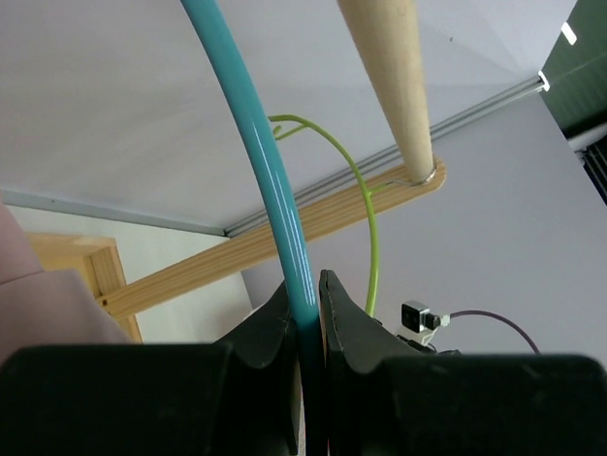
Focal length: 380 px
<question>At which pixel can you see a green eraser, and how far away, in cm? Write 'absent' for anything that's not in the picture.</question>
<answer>absent</answer>
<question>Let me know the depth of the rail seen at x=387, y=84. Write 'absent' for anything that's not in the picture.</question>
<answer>18.1cm</answer>
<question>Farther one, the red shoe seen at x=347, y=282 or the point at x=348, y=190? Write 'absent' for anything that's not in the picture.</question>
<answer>absent</answer>
